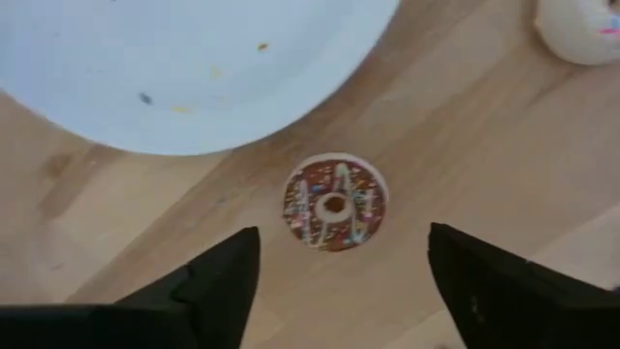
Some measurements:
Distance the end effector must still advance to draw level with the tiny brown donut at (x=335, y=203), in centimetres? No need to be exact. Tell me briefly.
The tiny brown donut at (x=335, y=203): 4 cm.
